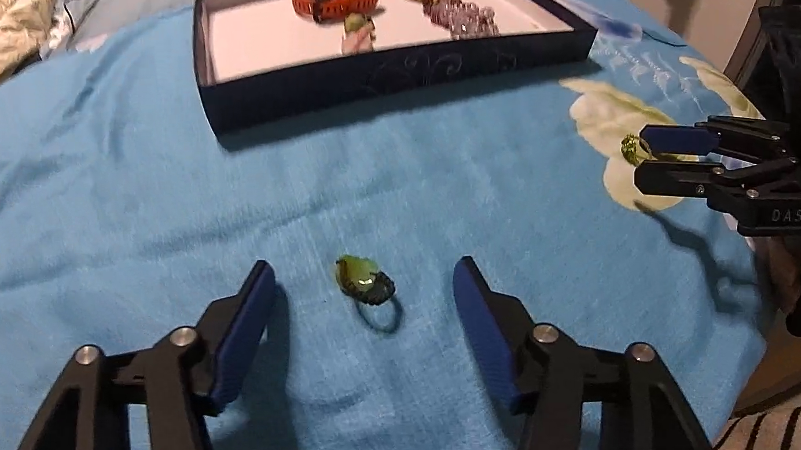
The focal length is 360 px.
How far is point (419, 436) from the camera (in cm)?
9.1
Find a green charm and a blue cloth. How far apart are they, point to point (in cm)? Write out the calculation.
Green charm: pixel (360, 278), depth ≈ 12.1 cm
Blue cloth: pixel (87, 207), depth ≈ 14.0 cm
Difference in the image plane ≈ 14.0 cm
Depth difference = 14.0 - 12.1 = 1.9 cm
Straight-line distance = sqrt(difference in the image plane^2 + depth difference^2) = sqrt(14.0^2 + 1.9^2) = 14.1 cm
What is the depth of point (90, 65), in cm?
22.3
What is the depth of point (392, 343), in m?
0.11
